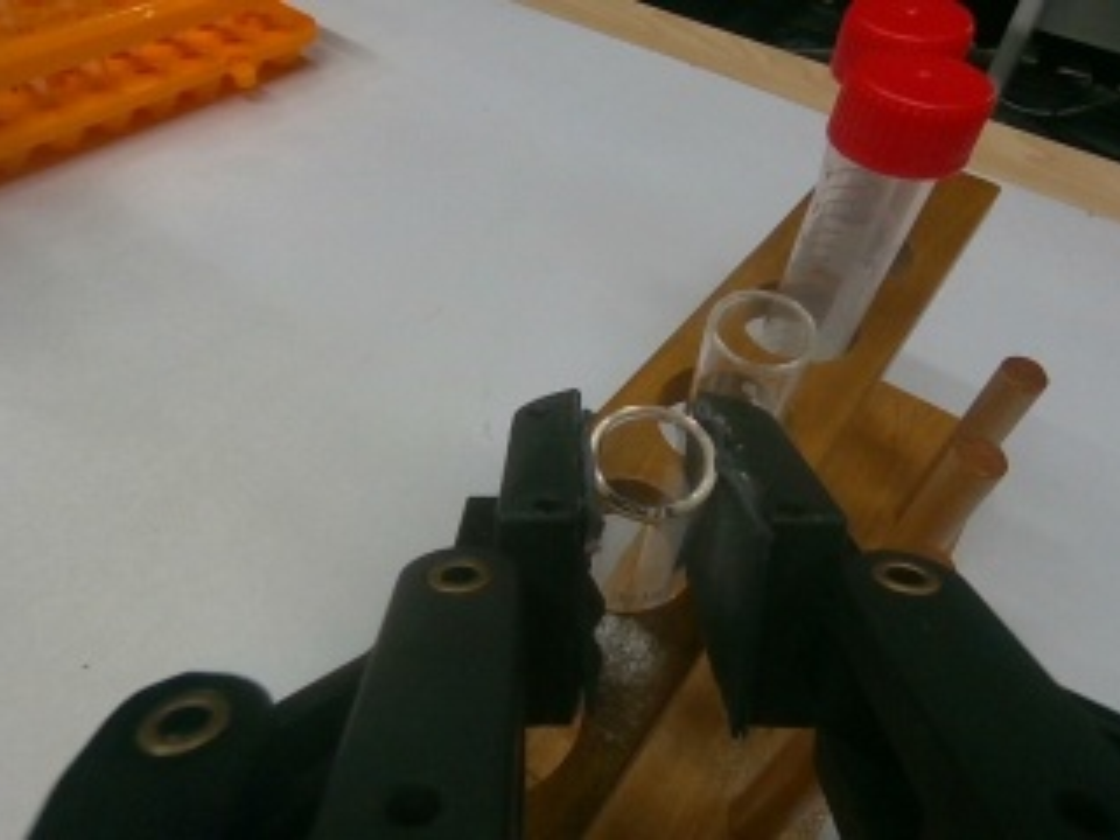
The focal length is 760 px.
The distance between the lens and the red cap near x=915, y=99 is four inches.
